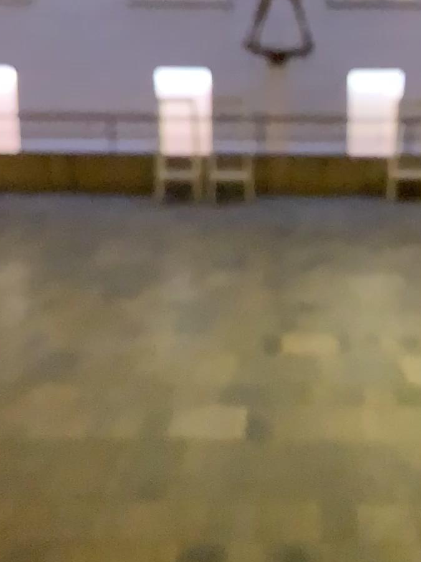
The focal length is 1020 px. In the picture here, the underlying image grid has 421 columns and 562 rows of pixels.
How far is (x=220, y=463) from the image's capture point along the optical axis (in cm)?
371

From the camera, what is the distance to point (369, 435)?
3958mm

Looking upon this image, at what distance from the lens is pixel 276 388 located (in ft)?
15.0

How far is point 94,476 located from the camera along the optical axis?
3.59 metres
